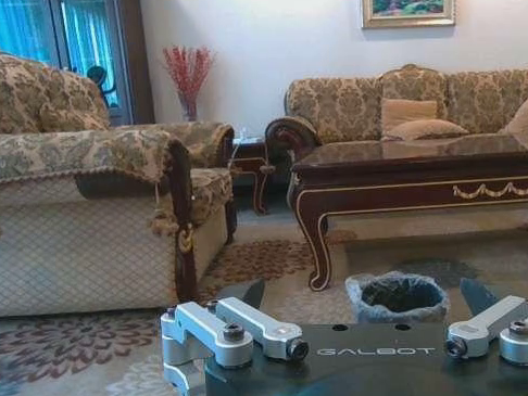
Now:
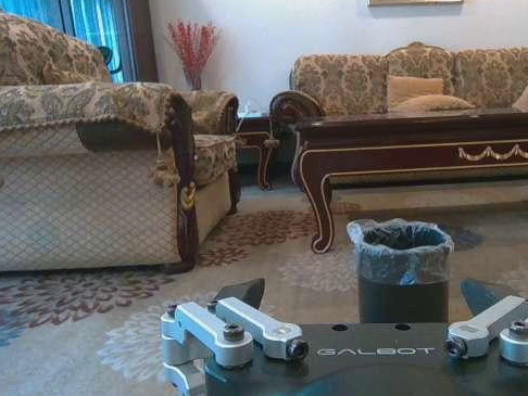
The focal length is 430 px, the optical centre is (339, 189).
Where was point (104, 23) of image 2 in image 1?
[99, 48]
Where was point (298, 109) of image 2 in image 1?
[293, 135]
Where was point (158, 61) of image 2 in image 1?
[152, 85]
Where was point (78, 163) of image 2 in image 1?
[76, 208]
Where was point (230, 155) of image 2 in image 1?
[227, 189]
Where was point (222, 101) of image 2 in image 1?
[218, 133]
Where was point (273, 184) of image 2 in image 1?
[268, 209]
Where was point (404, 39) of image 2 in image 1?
[398, 61]
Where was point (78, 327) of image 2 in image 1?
[78, 381]
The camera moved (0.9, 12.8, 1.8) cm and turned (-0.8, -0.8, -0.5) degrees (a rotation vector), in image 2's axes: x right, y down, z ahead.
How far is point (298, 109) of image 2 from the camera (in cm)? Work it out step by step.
Match in image 1: (293, 135)
Lens distortion: small
Without the rotation = (293, 135) rotated by (0.8, 0.8, 0.5) degrees = (299, 129)
Disparity in y = 129 - 109 = 20 px
Pixels from centre = 129 - 189 = -60 px
Depth = (focal length * move down - pixels from centre * move ahead) / disparity = (430 * 12.8 - (-60) * 1.8) / 20 = (5504 - (-108)) / 20 = 5612 / 20 = 280.6 cm
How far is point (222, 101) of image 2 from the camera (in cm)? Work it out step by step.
Match in image 1: (218, 133)
Lens distortion: small
Without the rotation = (218, 133) rotated by (0.8, 0.8, 0.5) degrees = (225, 126)
Disparity in y = 126 - 101 = 25 px
Pixels from centre = 126 - 189 = -63 px
Depth = (focal length * move down - pixels from centre * move ahead) / disparity = (430 * 12.8 - (-63) * 1.8) / 25 = (5504 - (-113.4)) / 25 = 5617.4 / 25 = 224.7 cm
